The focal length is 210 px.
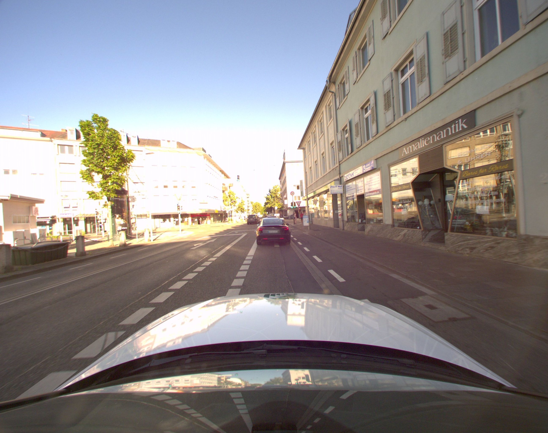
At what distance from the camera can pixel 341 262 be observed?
6285 mm

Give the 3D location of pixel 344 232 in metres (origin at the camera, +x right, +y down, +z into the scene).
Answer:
(4.55, 1.12, 13.97)

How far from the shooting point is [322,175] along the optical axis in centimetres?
2032

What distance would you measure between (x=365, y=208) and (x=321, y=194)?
23.1 feet

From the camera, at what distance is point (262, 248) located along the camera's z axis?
979 centimetres

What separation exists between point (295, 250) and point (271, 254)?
1275mm

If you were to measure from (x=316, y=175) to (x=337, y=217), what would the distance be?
734cm

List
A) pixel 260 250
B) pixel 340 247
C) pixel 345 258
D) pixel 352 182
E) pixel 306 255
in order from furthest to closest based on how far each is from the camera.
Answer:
pixel 352 182 → pixel 260 250 → pixel 340 247 → pixel 306 255 → pixel 345 258

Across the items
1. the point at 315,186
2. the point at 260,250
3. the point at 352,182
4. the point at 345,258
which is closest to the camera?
the point at 345,258

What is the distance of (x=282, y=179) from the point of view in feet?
237

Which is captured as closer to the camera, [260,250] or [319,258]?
[319,258]

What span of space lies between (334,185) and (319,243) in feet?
19.2

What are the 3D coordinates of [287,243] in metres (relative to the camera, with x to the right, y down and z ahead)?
(0.50, 1.45, 10.59)

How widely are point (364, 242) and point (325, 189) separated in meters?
9.14

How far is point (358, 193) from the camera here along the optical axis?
1236 cm

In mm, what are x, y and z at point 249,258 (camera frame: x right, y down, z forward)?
(-1034, 1589, 7571)

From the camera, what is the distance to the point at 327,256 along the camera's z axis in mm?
7237

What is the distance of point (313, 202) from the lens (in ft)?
80.5

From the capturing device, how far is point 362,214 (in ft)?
46.2

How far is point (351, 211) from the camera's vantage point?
47.8 ft

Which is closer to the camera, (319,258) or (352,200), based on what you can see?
(319,258)

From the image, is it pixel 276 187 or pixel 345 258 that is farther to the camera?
pixel 276 187

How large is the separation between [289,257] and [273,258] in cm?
62
